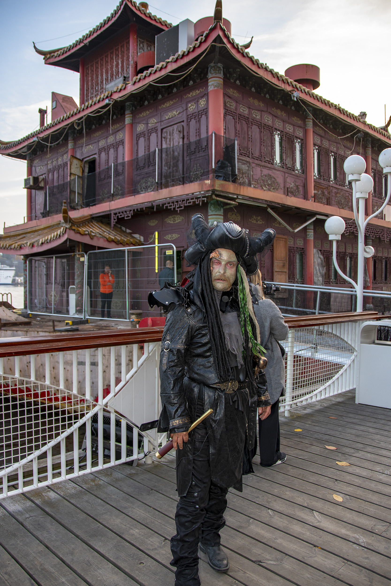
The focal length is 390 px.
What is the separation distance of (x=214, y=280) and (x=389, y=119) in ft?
65.5

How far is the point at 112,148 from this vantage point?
14.9 m

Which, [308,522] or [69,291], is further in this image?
[69,291]

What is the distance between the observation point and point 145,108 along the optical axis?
44.5 ft

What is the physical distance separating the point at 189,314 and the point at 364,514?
6.55 ft

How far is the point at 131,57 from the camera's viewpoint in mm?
14531

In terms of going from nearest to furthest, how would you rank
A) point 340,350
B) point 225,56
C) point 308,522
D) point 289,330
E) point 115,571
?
point 115,571 < point 308,522 < point 289,330 < point 340,350 < point 225,56

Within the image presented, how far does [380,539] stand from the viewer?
247 centimetres

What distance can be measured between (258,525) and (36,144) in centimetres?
1950

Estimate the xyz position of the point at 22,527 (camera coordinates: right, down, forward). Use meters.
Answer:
(-1.12, 1.53, 2.54)

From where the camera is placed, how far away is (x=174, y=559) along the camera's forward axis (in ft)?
6.61

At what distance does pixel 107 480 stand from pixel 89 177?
46.5ft

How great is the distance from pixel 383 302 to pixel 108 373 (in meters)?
7.71

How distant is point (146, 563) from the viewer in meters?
2.21

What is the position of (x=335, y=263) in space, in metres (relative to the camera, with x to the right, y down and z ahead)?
(2.90, -0.61, 8.05)

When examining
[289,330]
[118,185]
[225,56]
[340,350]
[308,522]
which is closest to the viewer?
[308,522]

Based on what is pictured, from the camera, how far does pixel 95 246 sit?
1291 cm

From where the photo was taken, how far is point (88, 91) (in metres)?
17.0

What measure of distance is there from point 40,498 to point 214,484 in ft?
5.07

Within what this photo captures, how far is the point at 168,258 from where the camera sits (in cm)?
1031

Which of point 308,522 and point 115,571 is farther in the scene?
point 308,522

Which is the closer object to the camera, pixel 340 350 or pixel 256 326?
pixel 256 326

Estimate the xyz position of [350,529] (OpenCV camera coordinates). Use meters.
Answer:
(1.02, 1.56, 2.57)
